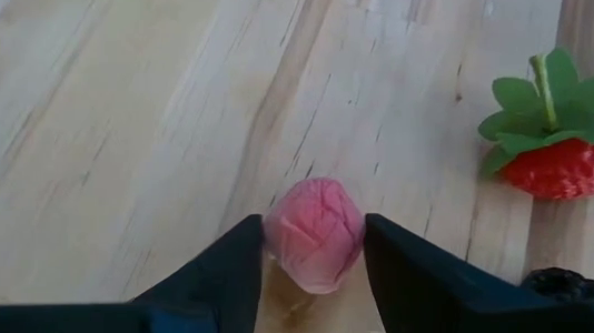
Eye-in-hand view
1. Checking: how far is the small pink berry at [313, 233] from the strawberry at [565, 167]? Reply in plain English.
It's about 7.4 centimeters.
2. How distant is the surface at [527, 238] from the surface at [81, 223]? Reply in plain English.
Close to 14.4 centimeters.
3. For this image, is the small pink berry at [313, 233] less than 6.2 centimeters away from the camera? True or false?
false
4. How far is the surface at [486, 229] to the surface at [270, 135]? Reply in plain English.
Roughly 7.6 centimeters.
5. Estimate how far from the lens the surface at [486, 229] is. Reply in plain English.
Depth: 11.6 centimeters.
6. Tell me how far into the scene the strawberry at [565, 167] sits, measured from the camera. Reply in plain English.
10.5 centimeters.
